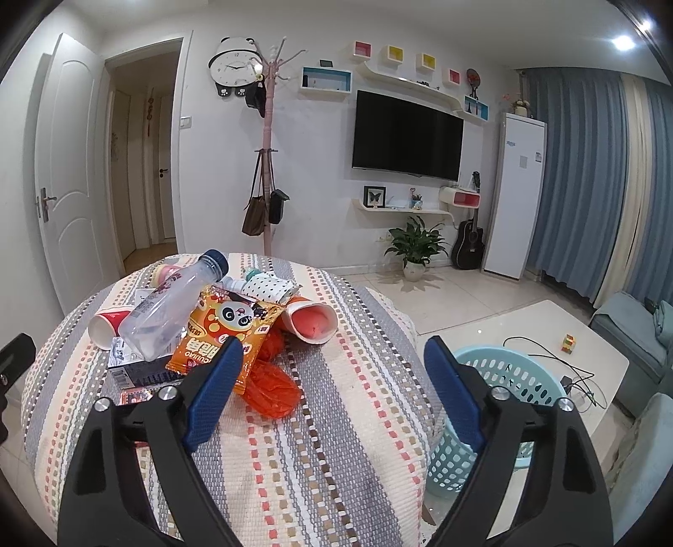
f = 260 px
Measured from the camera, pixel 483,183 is 7.4 ft away.
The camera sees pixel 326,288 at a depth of 1.4 ft.
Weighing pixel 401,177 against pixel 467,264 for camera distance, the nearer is pixel 401,177.
